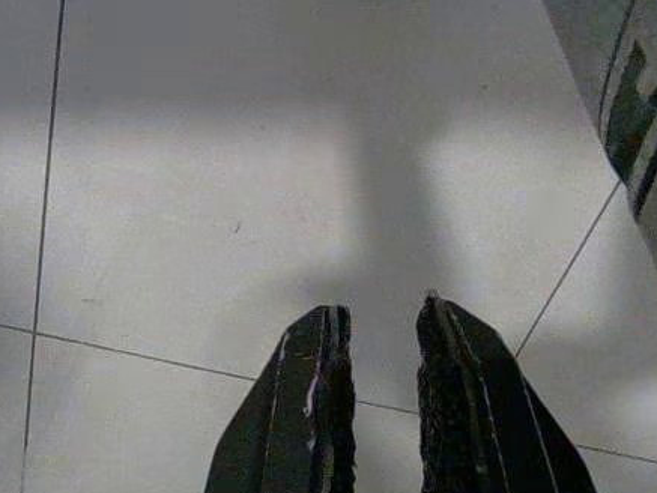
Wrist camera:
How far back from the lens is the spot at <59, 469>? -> Along the camera's viewing axis, the spot at <59, 469> is 76.9 cm out.
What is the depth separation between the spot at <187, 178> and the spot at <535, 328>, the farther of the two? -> The extra depth of the spot at <535, 328> over the spot at <187, 178> is 8.7 cm.
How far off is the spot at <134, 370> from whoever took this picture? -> The depth of the spot at <134, 370> is 69.9 cm.
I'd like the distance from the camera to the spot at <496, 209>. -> Along the camera's viewing axis, the spot at <496, 209> is 58.7 cm out.
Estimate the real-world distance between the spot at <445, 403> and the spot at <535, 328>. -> Straight-line distance, the spot at <445, 403> to the spot at <535, 328>: 60.4 cm.
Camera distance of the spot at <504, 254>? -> The spot at <504, 254> is at a depth of 61.1 cm.
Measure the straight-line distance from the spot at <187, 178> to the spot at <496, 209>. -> The distance of the spot at <187, 178> from the spot at <496, 209> is about 29.4 cm.
